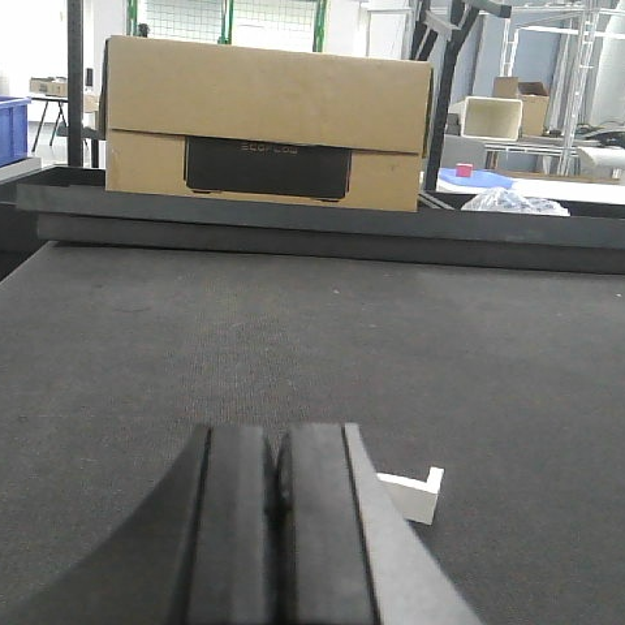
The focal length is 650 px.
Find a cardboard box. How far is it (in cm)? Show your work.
Location: (228, 123)
Opposite edges: (107, 112), (425, 136)
Span in the image = sqrt((425 - 107)^2 + (136 - 112)^2) = 319 px
Actual span ≈ 45.4 cm
Depth = focal length * actual span / span in the image = 650 * 45.4 / 319 = 92.5 cm
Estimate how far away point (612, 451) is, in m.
0.47
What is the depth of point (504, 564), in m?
0.35
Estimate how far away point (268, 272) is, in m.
0.85
